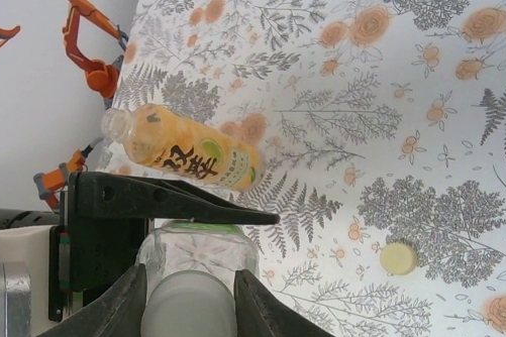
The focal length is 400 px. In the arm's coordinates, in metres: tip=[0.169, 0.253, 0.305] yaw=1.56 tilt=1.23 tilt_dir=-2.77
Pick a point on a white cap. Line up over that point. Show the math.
White cap: at (188, 327)
Spot straight below the gripper: (431, 292)
Error right in the picture ≈ 0.013 m (as if seen from straight overhead; perspective puts the point's pixel left of the landing spot)
Error up in the picture ≈ -0.018 m
Picture right, in the arm's axes = (cos(yaw), sin(yaw)) = (cos(1.56), sin(1.56)) = (0.011, 1.000)
Picture up, in the arm's axes = (-sin(yaw), cos(yaw)) = (-1.000, 0.011)
Move = error right × picture right + error up × picture up = 0.013 × (0.011, 1.000) + (-0.018) × (-1.000, 0.011) = (0.018, 0.013) m
New position = tip + move = (0.169, 0.253) + (0.018, 0.013) = (0.187, 0.266) m
Length of the move = √(0.018² + 0.013²) = 0.022 m
Lined up before moving (within 0.02 m)? 0.022 ≥ 0.02, so no
